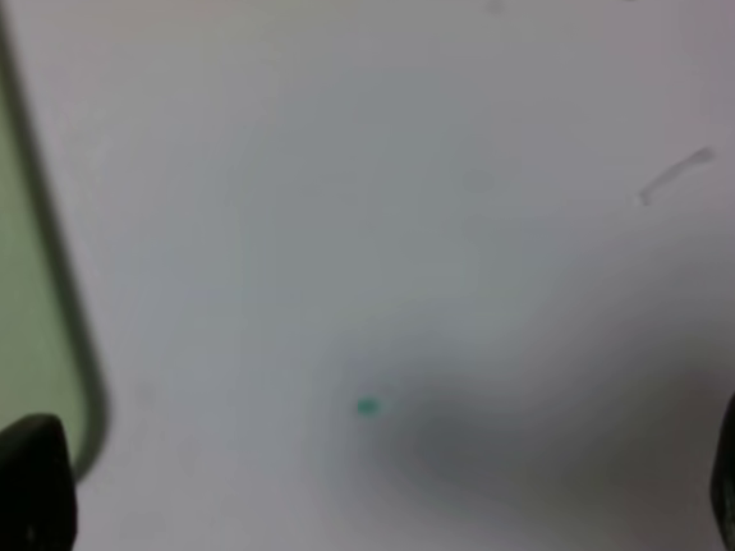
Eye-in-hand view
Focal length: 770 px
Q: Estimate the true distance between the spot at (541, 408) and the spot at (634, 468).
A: About 4.7 cm.
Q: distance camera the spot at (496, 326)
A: It's 32.3 cm away.
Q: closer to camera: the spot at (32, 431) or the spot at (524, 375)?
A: Closer: the spot at (32, 431)
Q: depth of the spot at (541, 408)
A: Looks like 32.3 cm.
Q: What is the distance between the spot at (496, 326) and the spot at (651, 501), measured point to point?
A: I get 9.8 cm.
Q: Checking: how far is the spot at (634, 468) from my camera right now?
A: Around 32.8 cm.
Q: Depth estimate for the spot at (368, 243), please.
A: It's about 31.8 cm away.
